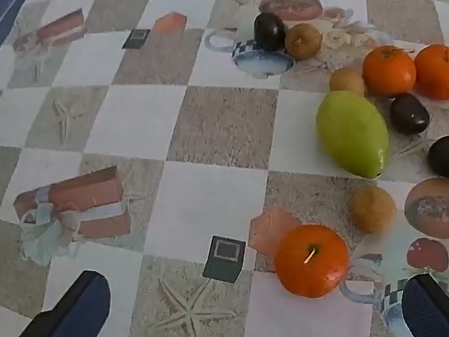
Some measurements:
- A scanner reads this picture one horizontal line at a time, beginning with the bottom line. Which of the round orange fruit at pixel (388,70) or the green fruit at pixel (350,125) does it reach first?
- The green fruit
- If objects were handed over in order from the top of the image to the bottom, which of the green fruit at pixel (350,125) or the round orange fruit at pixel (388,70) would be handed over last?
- The green fruit
